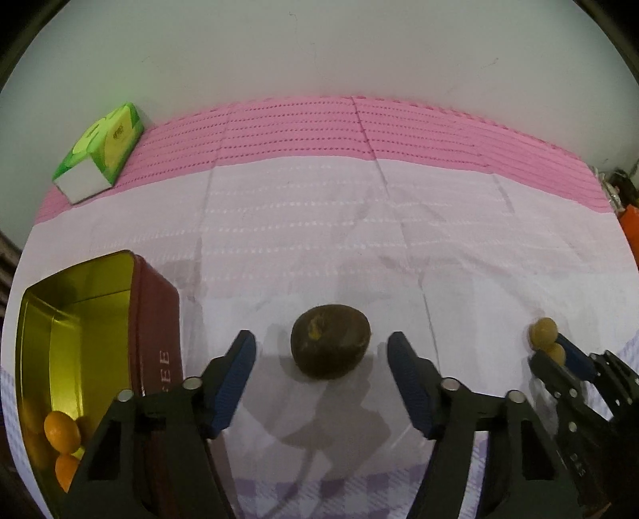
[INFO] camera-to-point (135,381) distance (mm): 79
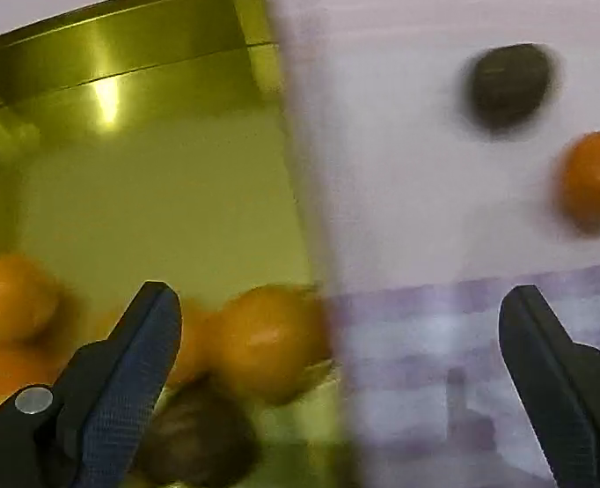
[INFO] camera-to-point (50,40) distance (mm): 226
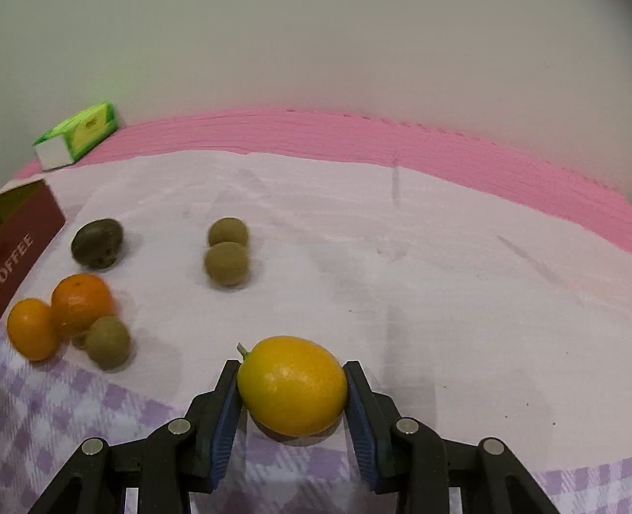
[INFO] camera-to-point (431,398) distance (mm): 116
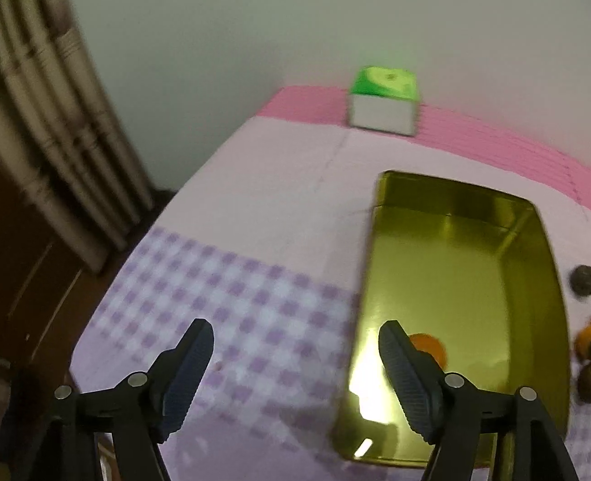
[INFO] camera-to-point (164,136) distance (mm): 771
